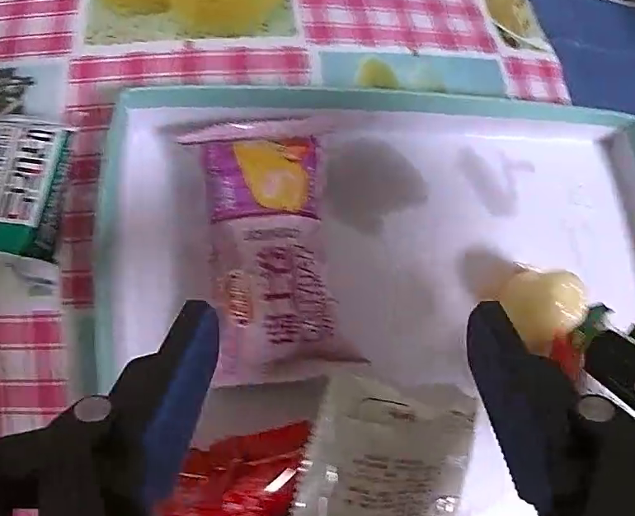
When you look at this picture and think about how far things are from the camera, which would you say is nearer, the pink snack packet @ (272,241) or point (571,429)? Point (571,429).
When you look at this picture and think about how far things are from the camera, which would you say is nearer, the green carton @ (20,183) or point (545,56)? The green carton @ (20,183).
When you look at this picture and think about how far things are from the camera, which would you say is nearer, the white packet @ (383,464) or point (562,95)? The white packet @ (383,464).
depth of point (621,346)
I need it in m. 0.160 m.
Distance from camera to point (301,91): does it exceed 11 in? No.
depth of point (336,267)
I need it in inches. 8.7 in.
